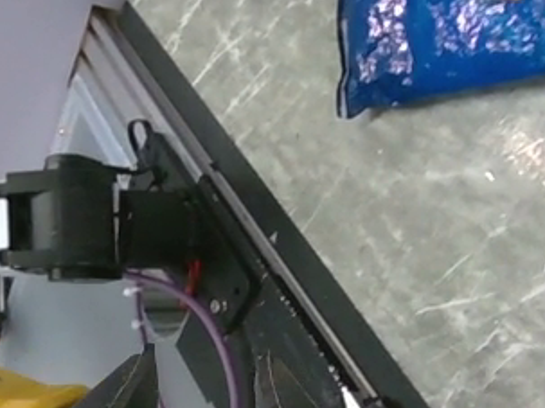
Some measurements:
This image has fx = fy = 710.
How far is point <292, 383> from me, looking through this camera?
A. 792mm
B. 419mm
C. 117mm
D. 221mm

C

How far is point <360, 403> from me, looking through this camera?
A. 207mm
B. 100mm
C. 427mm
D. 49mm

C

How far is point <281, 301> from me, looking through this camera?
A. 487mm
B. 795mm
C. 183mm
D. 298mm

A

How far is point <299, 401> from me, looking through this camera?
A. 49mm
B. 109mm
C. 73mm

B

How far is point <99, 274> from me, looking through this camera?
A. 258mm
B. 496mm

B

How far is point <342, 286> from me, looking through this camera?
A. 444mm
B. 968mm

A

